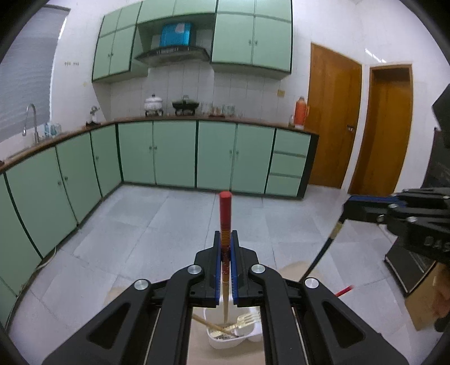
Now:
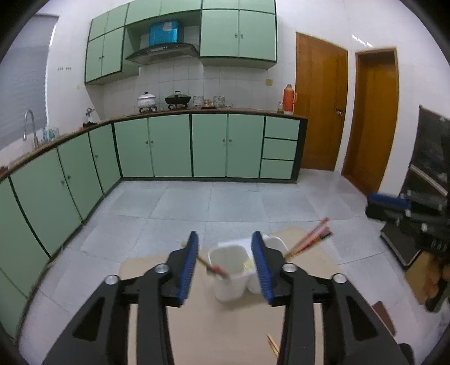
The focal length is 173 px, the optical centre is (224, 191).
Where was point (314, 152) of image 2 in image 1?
[321, 169]
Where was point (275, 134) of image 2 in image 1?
[284, 149]
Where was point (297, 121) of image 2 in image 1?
[308, 137]
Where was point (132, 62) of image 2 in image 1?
[141, 62]
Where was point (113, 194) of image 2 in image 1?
[111, 198]
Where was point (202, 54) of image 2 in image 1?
[213, 59]
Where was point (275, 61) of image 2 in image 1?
[289, 71]
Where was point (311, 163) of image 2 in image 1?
[318, 180]
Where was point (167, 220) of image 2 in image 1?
[165, 232]
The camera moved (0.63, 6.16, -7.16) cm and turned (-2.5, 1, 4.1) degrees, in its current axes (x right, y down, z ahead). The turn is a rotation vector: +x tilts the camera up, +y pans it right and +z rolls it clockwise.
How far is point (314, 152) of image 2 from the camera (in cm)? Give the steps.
In image 1: (321, 169)
Lens distortion: too large to triangulate
Depth ≈ 224.9 cm
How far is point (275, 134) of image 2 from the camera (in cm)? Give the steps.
In image 1: (284, 149)
Lens distortion: small
Without the rotation = (284, 149) rotated by (2.5, -1, -4.1) degrees = (278, 137)
Disparity in x = 278 - 275 = 3 px, too small to triangulate
Depth ≈ 162.2 cm
